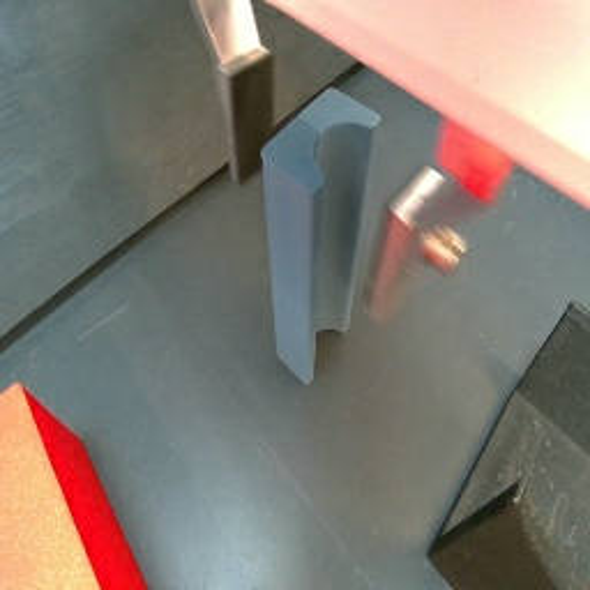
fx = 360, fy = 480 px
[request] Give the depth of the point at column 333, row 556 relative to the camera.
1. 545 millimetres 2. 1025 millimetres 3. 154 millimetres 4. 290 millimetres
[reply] 3.
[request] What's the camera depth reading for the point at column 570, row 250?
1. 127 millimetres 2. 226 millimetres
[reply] 2.
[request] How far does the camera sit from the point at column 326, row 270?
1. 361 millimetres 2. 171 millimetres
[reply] 2.
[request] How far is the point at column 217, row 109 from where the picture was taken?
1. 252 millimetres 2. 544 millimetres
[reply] 1.
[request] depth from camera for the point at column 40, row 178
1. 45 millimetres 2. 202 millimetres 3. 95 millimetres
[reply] 2.
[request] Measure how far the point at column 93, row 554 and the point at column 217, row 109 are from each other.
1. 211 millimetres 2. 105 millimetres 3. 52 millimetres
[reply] 1.
